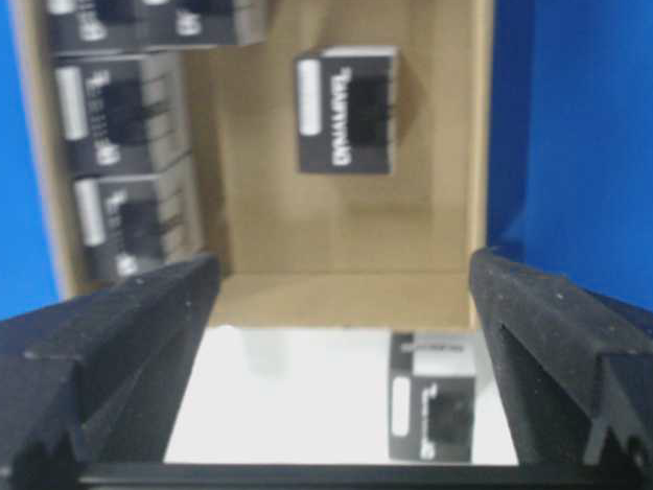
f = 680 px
Input: Tell me the distance from the viewpoint to the point at (100, 87). I need it in mm. Digits only.
Output: 343
Input: How far into the scene is the point at (544, 238), counting from the camera, in mm? Digits only.
Output: 391
Input: I'm trying to figure out if the point at (308, 337) or the point at (508, 91) is closer to the camera. Which?
Output: point at (508, 91)
Input: What is the distance between the camera and the point at (435, 103), in mm? Digits only.
Output: 375
Input: What is the direct line distance between the point at (308, 337) and the point at (508, 109), in mm? Digits only.
Output: 183
Input: Say the depth of the point at (102, 229). I need it in mm. Digits only.
Output: 365
Input: how far away is the point at (508, 109) from the camera in this shot
I need it in mm. Digits only.
Output: 371
Input: If I drew a straight line from the point at (435, 103) to the point at (508, 91), how long would it be, in mm? Digits only.
Output: 39
